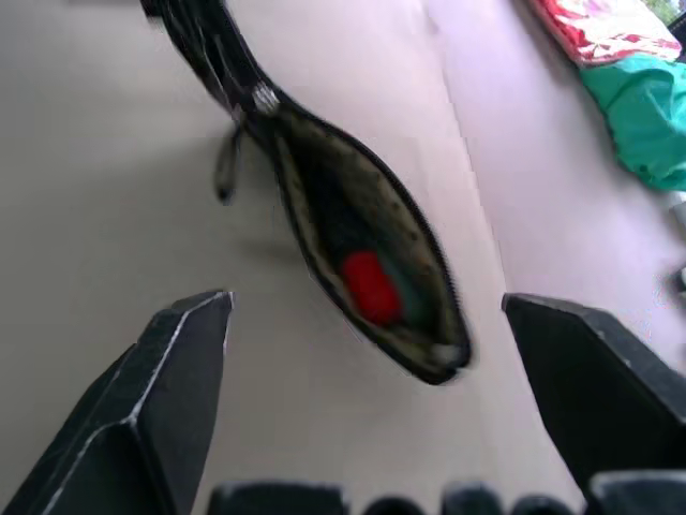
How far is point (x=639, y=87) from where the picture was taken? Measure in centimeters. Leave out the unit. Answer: 49.6
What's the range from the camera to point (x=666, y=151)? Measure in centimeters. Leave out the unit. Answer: 47.1
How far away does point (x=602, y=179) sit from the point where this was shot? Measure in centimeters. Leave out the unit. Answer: 50.5
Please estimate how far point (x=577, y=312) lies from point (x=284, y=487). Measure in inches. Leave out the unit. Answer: 2.3
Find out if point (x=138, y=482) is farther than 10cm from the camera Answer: no
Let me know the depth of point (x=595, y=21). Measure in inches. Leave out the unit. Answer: 23.0
